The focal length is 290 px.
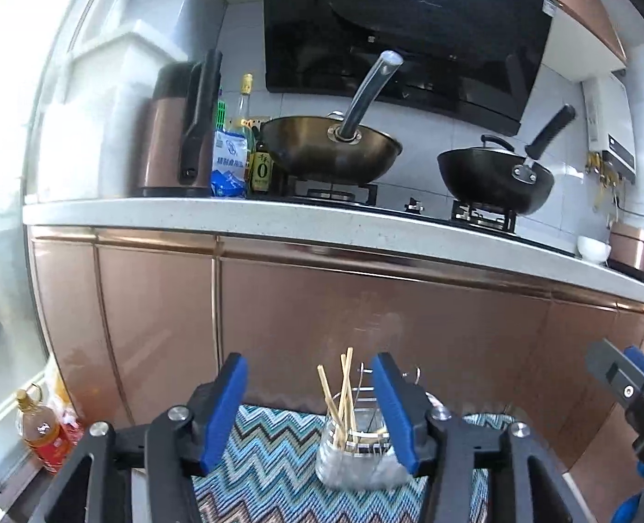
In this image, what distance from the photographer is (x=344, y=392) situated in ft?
1.000

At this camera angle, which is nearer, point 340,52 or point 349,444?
point 349,444

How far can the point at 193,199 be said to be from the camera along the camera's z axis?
0.364m

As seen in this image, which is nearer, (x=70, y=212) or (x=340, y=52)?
(x=70, y=212)

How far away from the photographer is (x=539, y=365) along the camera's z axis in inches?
16.20

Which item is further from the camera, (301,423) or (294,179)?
(294,179)

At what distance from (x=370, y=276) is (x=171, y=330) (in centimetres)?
33.4

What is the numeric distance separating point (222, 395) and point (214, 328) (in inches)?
14.22

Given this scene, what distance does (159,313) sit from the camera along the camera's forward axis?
412 mm

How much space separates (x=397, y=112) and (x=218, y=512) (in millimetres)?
1085

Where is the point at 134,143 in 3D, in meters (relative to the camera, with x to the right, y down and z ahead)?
(-0.345, -0.230, 0.414)

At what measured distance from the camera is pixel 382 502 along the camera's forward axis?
0.264 m

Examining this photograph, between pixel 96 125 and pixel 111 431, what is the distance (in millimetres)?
533

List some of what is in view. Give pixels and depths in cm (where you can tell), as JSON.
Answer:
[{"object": "copper cabinet doors", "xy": [360, 314], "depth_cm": 39.7}, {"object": "zigzag cloth", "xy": [263, 495], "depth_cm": 26.3}, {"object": "dark bottle", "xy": [262, 169], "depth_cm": 81.2}, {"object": "counter", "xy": [222, 215], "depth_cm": 36.6}, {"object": "glass holder", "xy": [353, 453]}]

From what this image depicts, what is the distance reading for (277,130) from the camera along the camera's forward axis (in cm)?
53.2

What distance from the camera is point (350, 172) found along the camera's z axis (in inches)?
23.31

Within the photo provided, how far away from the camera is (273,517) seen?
23.1 centimetres

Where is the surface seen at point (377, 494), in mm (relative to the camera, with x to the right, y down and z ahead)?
(78, 307, 278)
